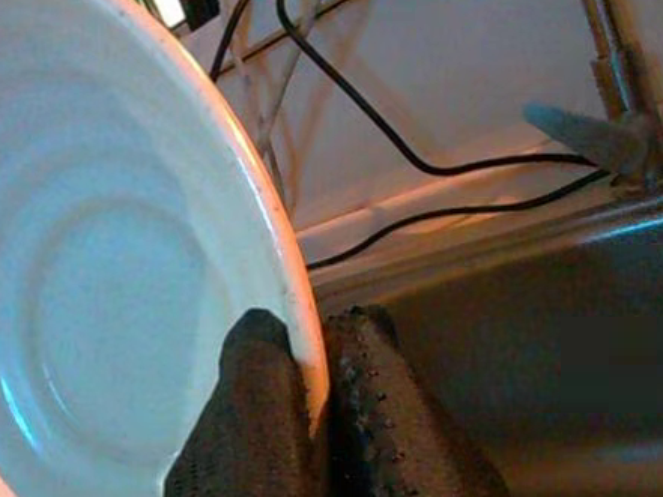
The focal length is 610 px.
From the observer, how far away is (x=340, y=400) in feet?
0.242

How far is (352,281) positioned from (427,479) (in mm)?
422

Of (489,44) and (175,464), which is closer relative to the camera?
(175,464)

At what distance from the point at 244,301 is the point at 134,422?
5.9cm

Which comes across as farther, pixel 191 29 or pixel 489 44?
pixel 191 29

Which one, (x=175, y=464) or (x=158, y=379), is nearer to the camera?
(x=175, y=464)

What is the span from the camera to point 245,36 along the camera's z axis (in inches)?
19.03

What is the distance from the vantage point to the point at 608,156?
382 millimetres

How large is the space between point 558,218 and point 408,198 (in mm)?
131

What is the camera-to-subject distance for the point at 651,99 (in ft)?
1.283

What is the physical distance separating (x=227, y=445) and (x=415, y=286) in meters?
0.377

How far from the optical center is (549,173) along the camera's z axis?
0.456m

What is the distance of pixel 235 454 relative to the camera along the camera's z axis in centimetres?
6.2

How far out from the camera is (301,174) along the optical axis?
1.790ft

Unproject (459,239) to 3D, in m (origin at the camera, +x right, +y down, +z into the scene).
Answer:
(0.095, -0.006, 0.467)

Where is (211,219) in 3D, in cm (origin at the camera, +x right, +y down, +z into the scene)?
(-2.4, -0.6, 11.7)

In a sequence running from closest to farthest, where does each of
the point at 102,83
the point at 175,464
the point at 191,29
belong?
1. the point at 175,464
2. the point at 102,83
3. the point at 191,29

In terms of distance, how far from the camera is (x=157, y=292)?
0.436 ft

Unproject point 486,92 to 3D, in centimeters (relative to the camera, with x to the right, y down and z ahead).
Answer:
(11.1, -11.3, 45.4)

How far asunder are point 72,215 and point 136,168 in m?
0.027

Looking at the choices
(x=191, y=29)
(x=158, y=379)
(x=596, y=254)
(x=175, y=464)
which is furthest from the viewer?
(x=191, y=29)

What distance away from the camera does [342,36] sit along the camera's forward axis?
47.6 centimetres

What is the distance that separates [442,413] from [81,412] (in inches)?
4.70
